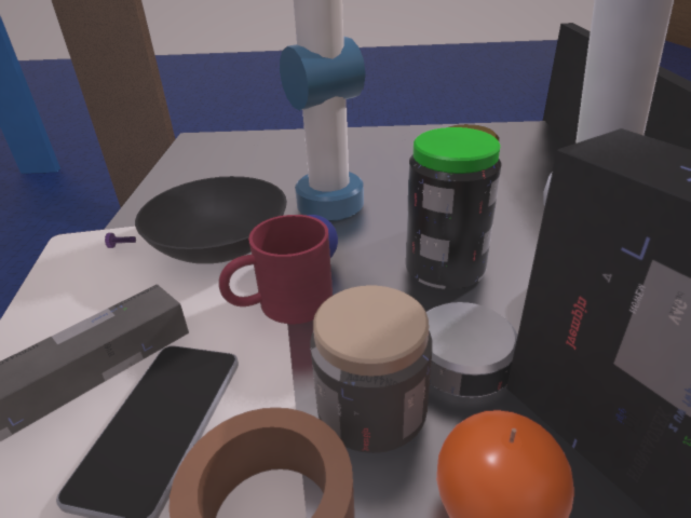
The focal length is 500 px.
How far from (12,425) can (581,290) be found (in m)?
0.424

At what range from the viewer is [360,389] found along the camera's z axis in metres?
0.321

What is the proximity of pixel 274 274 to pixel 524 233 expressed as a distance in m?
0.319

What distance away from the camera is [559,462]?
283 mm

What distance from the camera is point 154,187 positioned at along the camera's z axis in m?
0.748

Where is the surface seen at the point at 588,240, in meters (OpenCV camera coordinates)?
(0.142, -0.011, 0.292)

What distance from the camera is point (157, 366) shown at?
43.3 centimetres

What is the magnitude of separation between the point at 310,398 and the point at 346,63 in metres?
0.363

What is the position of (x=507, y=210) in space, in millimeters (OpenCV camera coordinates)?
(210, -62, 647)

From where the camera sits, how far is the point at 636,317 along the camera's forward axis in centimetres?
28.1

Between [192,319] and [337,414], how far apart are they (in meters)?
0.212

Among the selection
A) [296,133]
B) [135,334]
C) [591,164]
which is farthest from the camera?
[296,133]

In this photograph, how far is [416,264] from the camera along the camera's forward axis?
51.5 centimetres

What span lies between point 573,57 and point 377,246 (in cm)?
47.9

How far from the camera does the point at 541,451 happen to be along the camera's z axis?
281mm

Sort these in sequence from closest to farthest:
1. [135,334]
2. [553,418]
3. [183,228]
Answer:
[553,418]
[135,334]
[183,228]

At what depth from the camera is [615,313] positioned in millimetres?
292

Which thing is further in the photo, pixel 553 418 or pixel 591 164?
pixel 553 418

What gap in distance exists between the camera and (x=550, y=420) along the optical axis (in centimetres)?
37.3

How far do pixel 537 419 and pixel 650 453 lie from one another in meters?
0.089

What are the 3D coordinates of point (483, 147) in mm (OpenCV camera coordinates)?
(124, -101, 452)

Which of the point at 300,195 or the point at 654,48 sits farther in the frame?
the point at 300,195

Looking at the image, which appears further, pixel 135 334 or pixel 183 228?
pixel 183 228
